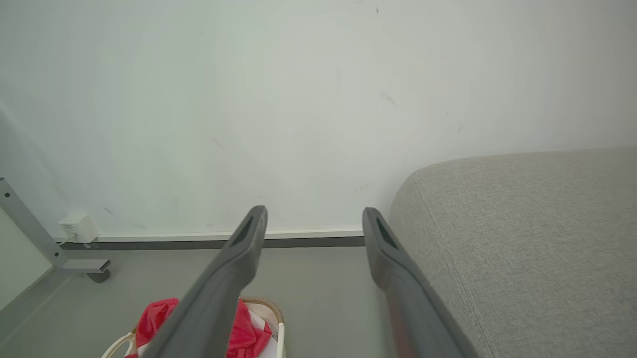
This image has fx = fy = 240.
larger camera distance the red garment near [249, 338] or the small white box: The small white box.
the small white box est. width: 0.10 m.
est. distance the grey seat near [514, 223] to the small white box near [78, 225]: 1.17 m.
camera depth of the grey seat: 0.27 m.
